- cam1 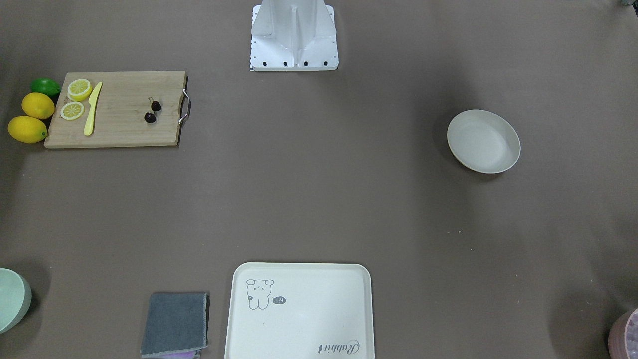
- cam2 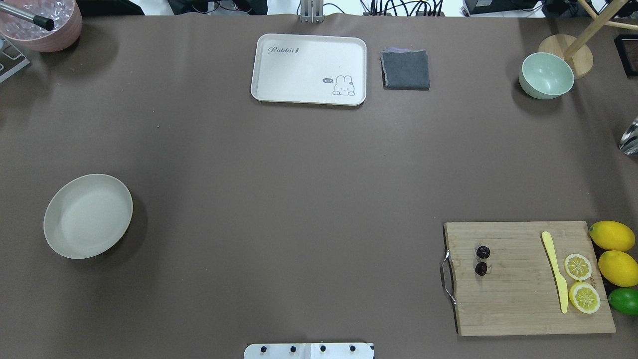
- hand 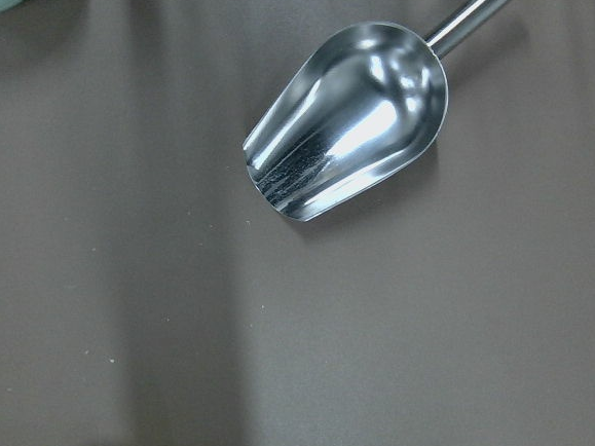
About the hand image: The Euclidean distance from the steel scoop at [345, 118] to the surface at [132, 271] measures 7.5in.
